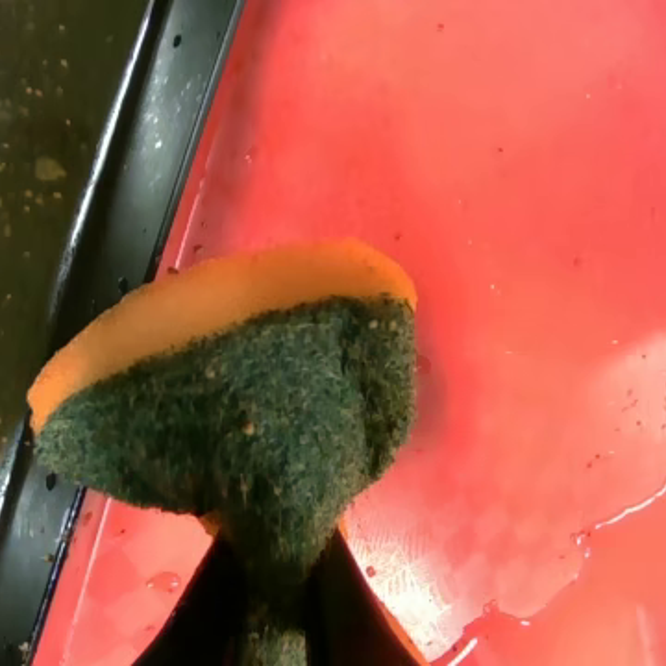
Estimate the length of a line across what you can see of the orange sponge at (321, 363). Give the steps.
Real size ≈ 4.5 cm
Opposite edges: (177, 512), (407, 275)
Size in the image = √((407 - 177)² + (512 - 275)²) = 330 px
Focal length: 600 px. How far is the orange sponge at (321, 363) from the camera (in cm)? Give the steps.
Depth = focal length × real size / size in the image = 600 × 4.5 / 330 = 8.2 cm
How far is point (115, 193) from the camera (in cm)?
12.2
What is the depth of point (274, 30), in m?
0.126
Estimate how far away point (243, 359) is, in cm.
7.5
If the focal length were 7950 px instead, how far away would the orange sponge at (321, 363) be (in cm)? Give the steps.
Depth = focal length × real size / size in the image = 7950 × 4.5 / 330 = 108.4 cm
